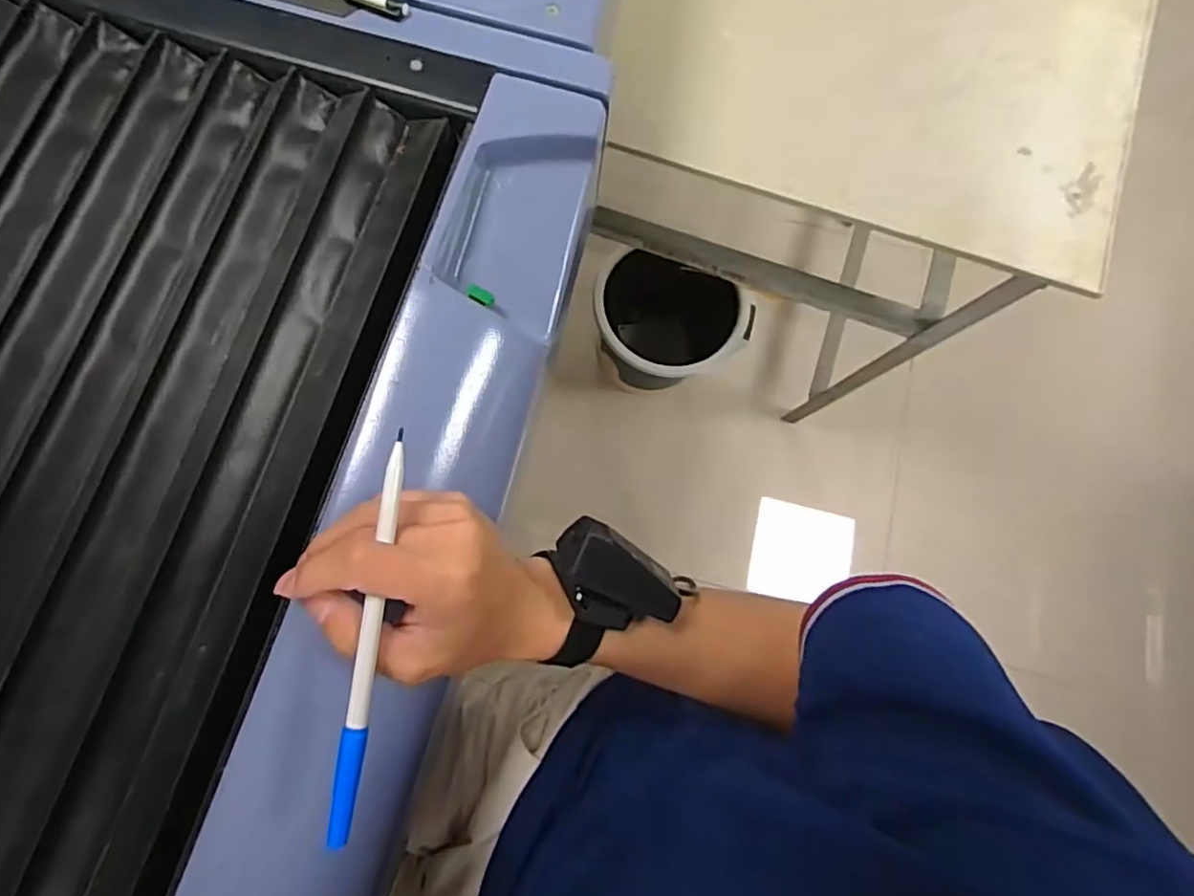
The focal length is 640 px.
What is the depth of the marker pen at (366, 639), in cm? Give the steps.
Opposite edges: (403, 433), (334, 851)
Physical size parallel to the image plane: about 19.0 cm
Size in the image = sqrt((403 - 334)^2 + (851 - 433)^2) = 424 px
Depth = focal length * physical size / size in the image = 640 * 19.0 / 424 = 28.7 cm
